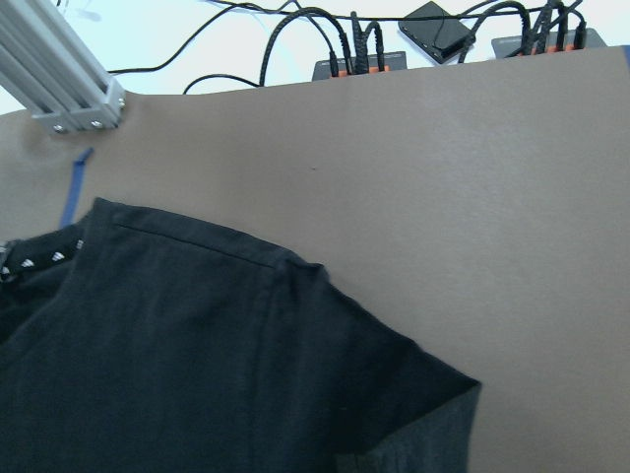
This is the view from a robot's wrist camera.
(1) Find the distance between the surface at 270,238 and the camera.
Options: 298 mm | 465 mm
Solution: 298 mm
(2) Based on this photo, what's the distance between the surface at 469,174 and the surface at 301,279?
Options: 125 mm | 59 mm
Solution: 125 mm
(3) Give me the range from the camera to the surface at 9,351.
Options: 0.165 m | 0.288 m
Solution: 0.288 m
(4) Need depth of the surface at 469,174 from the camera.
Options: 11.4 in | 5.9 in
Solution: 11.4 in
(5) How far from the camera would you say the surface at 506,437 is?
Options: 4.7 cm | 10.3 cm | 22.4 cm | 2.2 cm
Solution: 22.4 cm
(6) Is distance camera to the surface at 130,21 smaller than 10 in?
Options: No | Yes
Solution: No
